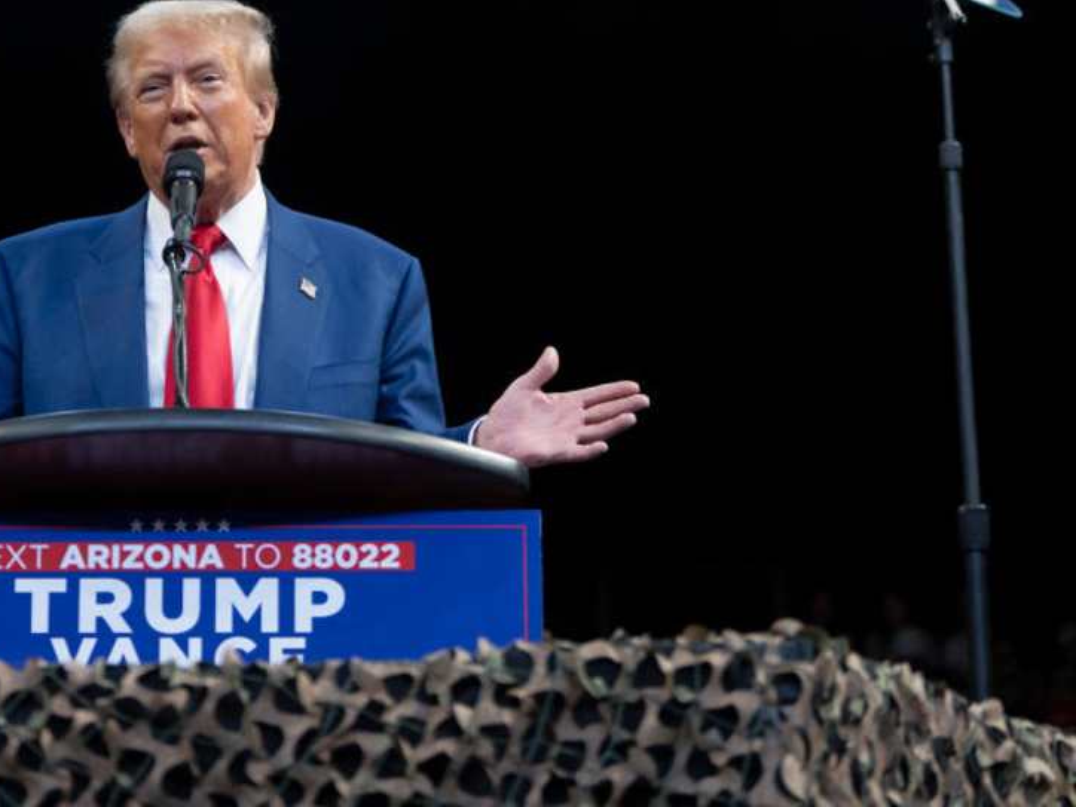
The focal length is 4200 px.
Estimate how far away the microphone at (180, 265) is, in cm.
458.6
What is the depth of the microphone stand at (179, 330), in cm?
454.2
